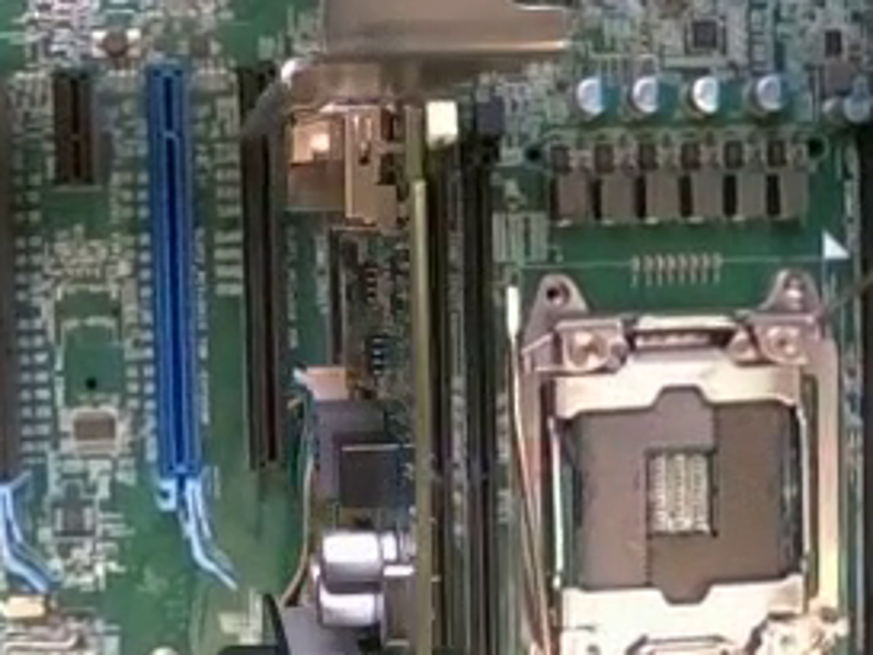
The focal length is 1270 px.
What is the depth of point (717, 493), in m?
0.290
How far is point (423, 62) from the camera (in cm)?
12.8
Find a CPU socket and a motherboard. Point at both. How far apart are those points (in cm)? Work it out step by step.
CPU socket: pixel (679, 432), depth ≈ 28.9 cm
Motherboard: pixel (46, 327), depth ≈ 28.4 cm
Gap across the image ≈ 14.6 cm
Depth gap = 28.9 - 28.4 = 0.5 cm
Total distance = √(gap across the image² + depth gap²) = √(14.6² + 0.5²) = 14.6 cm
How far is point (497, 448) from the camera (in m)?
0.287
